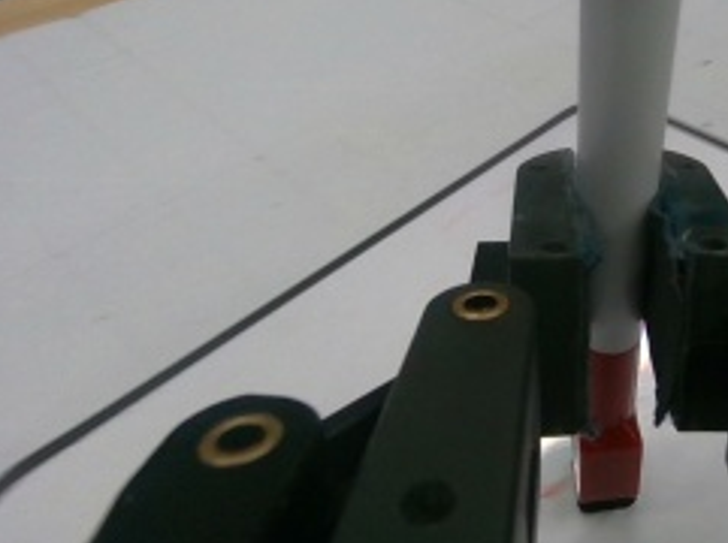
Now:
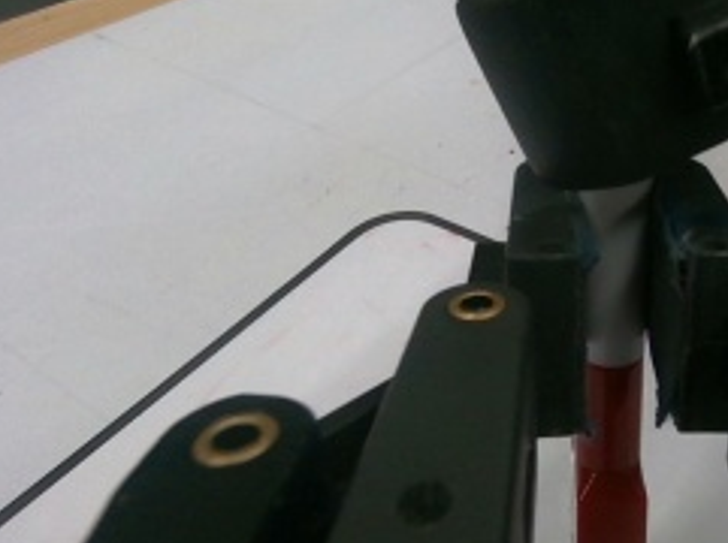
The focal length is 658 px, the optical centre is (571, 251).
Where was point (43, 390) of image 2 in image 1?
[310, 210]
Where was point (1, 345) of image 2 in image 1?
[273, 173]
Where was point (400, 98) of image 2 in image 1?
hidden
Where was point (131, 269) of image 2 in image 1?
[371, 127]
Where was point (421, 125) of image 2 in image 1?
hidden
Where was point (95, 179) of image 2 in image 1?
[333, 55]
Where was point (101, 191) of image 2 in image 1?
[339, 64]
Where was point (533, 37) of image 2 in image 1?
moved
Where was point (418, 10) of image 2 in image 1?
out of view
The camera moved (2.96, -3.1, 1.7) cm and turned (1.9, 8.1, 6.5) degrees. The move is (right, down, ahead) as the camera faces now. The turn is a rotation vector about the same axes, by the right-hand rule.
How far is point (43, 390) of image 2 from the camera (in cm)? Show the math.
In image 1: (310, 210)
Lens distortion: small
Without the rotation = (310, 210) rotated by (-1.9, -8.1, -6.5) degrees = (194, 267)
Shift in x = 194 − 43 = 151 px
Pixels from centre = 194 − 571 = -377 px
Depth = (focal length × move right − pixels from centre × move ahead) ÷ shift = (658 × 2.96 − (-377) × 1.7) ÷ 151 = (1947.68 − (-640.9)) ÷ 151 = 2588.58 ÷ 151 = 17.1 cm
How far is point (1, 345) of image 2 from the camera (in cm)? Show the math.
In image 1: (273, 173)
Lens distortion: small
Without the rotation = (273, 173) rotated by (-1.9, -8.1, -6.5) degrees = (147, 232)
Shift in x = 147 − 1 = 146 px
Pixels from centre = 147 − 571 = -424 px
Depth = (focal length × move right − pixels from centre × move ahead) ÷ shift = (658 × 2.96 − (-424) × 1.7) ÷ 146 = (1947.68 − (-720.8)) ÷ 146 = 2668.48 ÷ 146 = 18.3 cm
